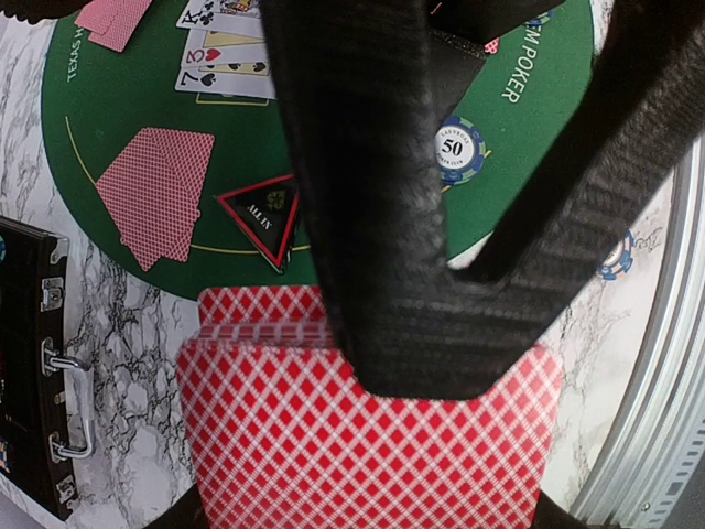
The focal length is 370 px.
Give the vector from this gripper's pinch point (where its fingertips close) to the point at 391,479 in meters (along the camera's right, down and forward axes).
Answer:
(0.004, -0.019, -0.039)

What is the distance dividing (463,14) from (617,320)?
0.731ft

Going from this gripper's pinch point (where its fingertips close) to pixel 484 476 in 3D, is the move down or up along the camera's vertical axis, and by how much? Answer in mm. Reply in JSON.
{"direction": "up", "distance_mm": 19}

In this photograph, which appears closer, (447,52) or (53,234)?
(447,52)

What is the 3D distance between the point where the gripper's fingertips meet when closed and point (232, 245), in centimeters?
17.5

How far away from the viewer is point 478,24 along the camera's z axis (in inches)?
3.63

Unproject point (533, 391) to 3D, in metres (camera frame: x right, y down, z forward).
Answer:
(0.027, 0.019, 0.051)

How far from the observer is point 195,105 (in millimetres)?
224

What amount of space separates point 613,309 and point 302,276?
0.211 metres

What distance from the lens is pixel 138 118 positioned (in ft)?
0.751

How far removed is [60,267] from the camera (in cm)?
23.8

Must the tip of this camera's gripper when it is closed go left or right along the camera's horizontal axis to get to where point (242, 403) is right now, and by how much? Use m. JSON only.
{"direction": "left", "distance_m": 0.019}

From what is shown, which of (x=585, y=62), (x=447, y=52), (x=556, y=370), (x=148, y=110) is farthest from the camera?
(x=148, y=110)

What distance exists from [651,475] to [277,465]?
34.5 centimetres

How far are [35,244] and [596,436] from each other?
1.484ft

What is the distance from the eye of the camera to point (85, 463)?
0.265m

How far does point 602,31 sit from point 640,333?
0.738 feet

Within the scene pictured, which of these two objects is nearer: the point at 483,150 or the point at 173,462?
the point at 483,150

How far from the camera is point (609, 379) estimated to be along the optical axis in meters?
0.218

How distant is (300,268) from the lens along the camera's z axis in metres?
0.227

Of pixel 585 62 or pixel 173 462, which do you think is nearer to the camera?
pixel 585 62

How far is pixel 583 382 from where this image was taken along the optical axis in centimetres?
21.9

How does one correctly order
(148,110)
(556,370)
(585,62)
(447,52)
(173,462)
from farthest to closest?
(173,462)
(148,110)
(585,62)
(447,52)
(556,370)

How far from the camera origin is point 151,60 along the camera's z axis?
224mm

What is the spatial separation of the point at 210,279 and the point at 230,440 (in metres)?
0.195

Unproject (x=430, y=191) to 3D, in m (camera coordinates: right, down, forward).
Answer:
(0.006, -0.006, 0.029)

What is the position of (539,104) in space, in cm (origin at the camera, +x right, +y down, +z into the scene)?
(11.7, -10.9, 20.5)
